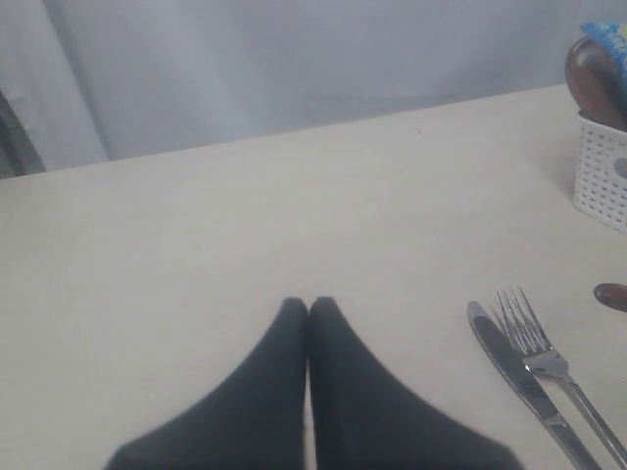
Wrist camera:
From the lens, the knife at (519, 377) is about 30 cm away.
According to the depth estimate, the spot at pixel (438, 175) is 53 cm from the camera.
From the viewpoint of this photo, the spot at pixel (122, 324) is 40 cm away.
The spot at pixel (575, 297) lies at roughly 36 cm from the camera.
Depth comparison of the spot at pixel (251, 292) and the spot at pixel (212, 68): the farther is the spot at pixel (212, 68).
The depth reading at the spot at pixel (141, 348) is 37 cm.
